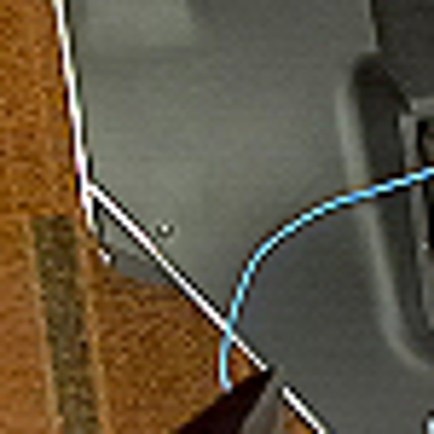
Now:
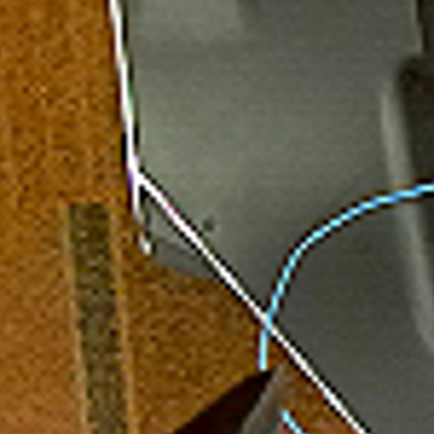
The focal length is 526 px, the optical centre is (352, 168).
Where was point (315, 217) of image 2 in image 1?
[274, 220]
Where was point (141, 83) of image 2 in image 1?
[89, 94]
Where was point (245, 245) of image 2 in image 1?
[203, 253]
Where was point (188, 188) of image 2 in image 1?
[141, 197]
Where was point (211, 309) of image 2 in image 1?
[183, 318]
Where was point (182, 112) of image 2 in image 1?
[132, 120]
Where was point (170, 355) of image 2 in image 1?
[142, 367]
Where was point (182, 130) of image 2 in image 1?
[133, 137]
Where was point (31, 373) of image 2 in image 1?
[0, 390]
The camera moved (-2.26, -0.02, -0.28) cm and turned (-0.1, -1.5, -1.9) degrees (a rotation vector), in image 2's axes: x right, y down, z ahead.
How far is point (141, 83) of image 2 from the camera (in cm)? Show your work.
Same point in image 1: (89, 94)
Lens distortion: small
With the camera's turn undone = (89, 94) rotated by (0.1, 1.5, 1.9) degrees = (108, 86)
Shift in x = 108 - 141 = -33 px
Pixels from centre = 108 - 352 = -244 px
Depth = (focal length * move right - pixels from centre * move ahead) / shift = (526 * (-2.26) - (-244) * (-0.28)) / (-33) = (-1188.76 - 68.32) / (-33) = -1257.08 / (-33) = 38.1 cm
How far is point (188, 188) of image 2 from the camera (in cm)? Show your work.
Same point in image 1: (141, 197)
Lens distortion: small
With the camera's turn undone = (141, 197) rotated by (0.1, 1.5, 1.9) degrees = (156, 189)
Shift in x = 156 - 188 = -32 px
Pixels from centre = 156 - 352 = -196 px
Depth = (focal length * move right - pixels from centre * move ahead) / shift = (526 * (-2.26) - (-196) * (-0.28)) / (-32) = (-1188.76 - 54.88) / (-32) = -1243.64 / (-32) = 38.9 cm
